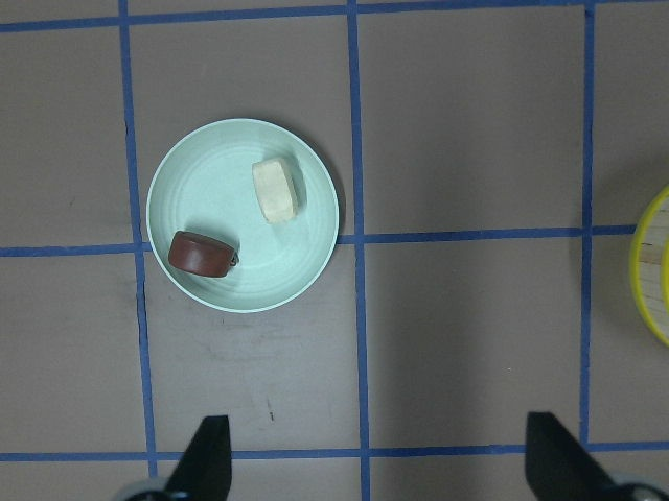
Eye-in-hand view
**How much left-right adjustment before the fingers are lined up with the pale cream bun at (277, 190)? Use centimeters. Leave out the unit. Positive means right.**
-7.1

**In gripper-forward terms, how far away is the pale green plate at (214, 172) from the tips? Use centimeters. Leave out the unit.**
37.1

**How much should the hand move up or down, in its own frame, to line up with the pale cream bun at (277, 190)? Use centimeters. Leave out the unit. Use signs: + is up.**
8.4

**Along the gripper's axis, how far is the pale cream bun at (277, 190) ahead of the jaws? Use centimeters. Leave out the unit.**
32.2

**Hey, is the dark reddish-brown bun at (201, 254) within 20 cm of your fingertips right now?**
No.

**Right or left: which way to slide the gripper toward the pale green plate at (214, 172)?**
left

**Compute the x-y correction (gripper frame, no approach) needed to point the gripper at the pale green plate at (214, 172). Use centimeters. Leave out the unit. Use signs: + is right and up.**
(-14.4, 10.4)

